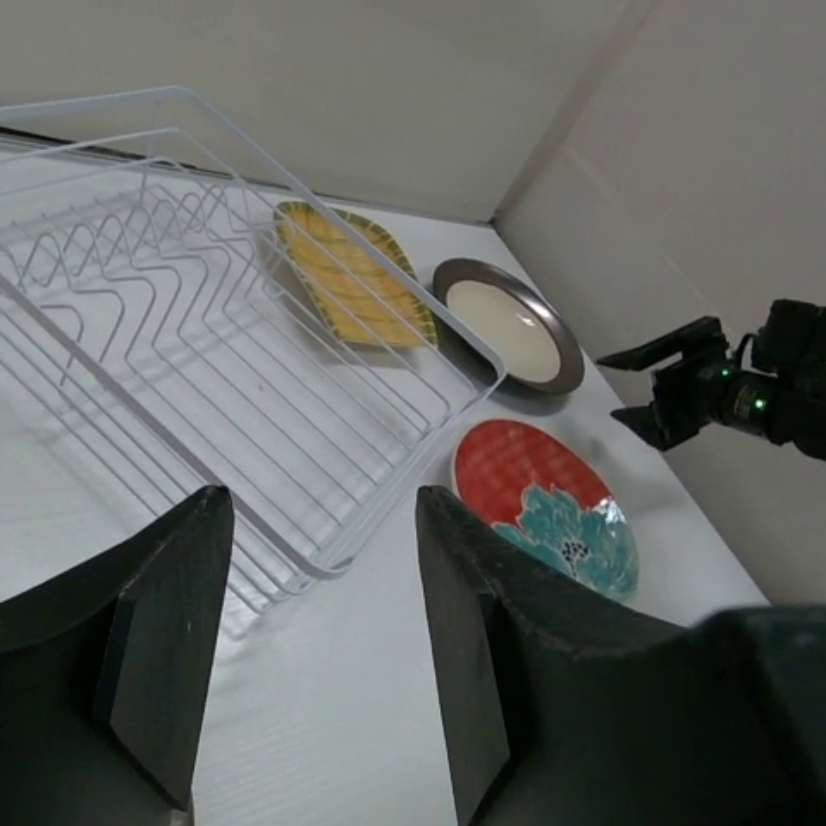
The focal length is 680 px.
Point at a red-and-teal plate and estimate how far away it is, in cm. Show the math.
Position in the image: (520, 480)
Opposite edges: (460, 445), (635, 554)
Size in pixels = sqrt((635 - 460)^2 + (554 - 445)^2) = 206 px
Real size ≈ 20.6 cm
Depth = focal length * real size / size in pixels = 680 * 20.6 / 206 = 68.0 cm
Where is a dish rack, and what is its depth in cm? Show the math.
Position in the image: (110, 265)
Opposite edges: (3, 109), (386, 509)
Size in pixels = sqrt((386 - 3)^2 + (509 - 109)^2) = 554 px
Real size ≈ 44.1 cm
Depth = focal length * real size / size in pixels = 680 * 44.1 / 554 = 54.1 cm
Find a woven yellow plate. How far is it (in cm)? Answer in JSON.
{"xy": [339, 293], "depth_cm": 70.1}
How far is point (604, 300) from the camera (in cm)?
94.9
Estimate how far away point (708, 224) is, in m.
0.824
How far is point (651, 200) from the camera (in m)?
0.880
